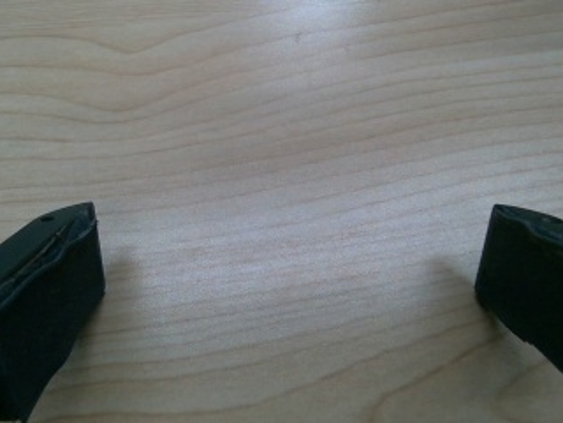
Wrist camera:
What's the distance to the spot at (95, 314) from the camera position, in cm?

9 cm.

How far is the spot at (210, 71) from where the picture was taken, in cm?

13 cm.

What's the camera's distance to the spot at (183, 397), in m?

0.09 m.

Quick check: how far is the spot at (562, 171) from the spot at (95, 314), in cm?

14 cm.

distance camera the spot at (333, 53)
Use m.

0.13 m.

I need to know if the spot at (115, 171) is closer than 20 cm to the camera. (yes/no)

Yes.

